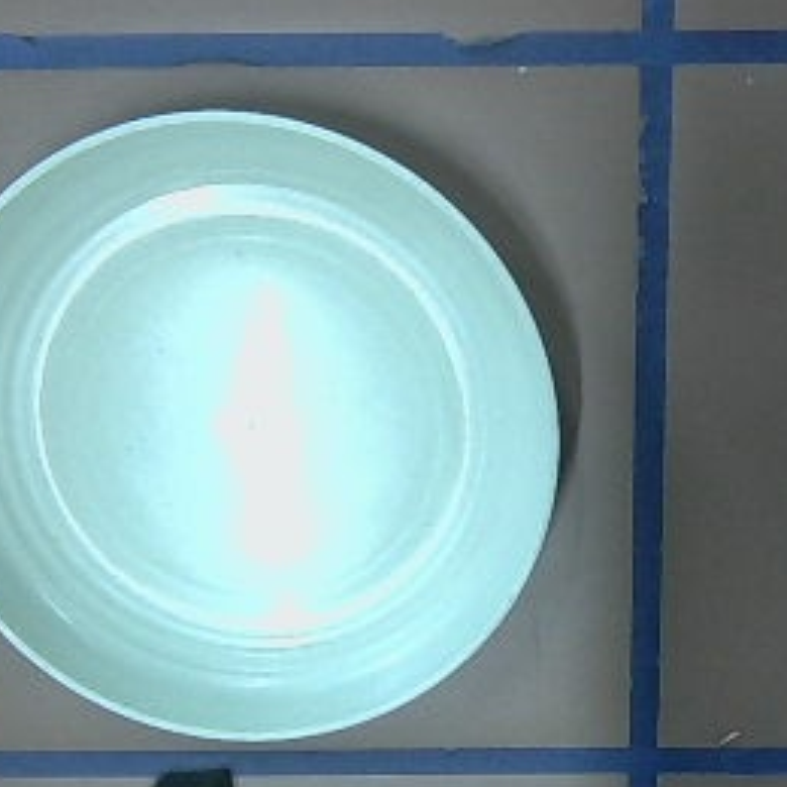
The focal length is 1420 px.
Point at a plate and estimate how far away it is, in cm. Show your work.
Location: (237, 391)
Opposite edges: (236, 113), (236, 737)
Apparent span = 737 - 113 = 624 px
Actual span ≈ 19.7 cm
Distance = focal length * actual span / apparent span = 1420 * 19.7 / 624 = 44.8 cm
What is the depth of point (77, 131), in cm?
43.4
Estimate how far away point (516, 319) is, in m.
0.427
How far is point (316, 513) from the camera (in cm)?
45.7
